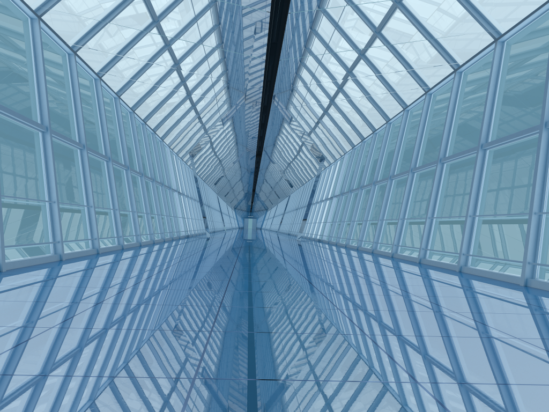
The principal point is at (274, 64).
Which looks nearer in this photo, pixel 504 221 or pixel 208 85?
pixel 208 85

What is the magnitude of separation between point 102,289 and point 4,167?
31.2m

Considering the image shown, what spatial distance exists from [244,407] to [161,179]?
62.5ft

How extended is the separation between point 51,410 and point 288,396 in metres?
0.89

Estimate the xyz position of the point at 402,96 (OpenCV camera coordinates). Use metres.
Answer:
(3.71, 0.92, 13.18)

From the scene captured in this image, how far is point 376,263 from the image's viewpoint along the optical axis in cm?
926

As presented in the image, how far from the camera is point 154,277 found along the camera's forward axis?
575cm

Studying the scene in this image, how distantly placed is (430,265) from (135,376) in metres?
8.49

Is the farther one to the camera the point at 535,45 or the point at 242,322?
the point at 535,45

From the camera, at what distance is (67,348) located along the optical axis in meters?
2.42

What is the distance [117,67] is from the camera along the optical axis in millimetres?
11401

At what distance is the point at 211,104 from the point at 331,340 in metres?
10.2

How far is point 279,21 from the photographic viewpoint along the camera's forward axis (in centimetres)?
712

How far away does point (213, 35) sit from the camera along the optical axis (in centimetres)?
790

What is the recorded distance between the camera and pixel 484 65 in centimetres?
3965

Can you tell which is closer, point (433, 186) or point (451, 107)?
point (433, 186)

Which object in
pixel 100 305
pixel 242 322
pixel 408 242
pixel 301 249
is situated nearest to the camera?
pixel 242 322

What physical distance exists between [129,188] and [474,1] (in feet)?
36.6

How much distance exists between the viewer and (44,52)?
3654cm

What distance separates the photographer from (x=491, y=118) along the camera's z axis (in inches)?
350

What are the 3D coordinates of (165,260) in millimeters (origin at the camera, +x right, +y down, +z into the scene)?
(-2003, 3613, 8373)

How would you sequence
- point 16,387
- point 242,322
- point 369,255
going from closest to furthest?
point 16,387, point 242,322, point 369,255

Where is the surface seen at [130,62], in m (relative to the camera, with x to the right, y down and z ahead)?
(-3.39, -0.05, 10.69)
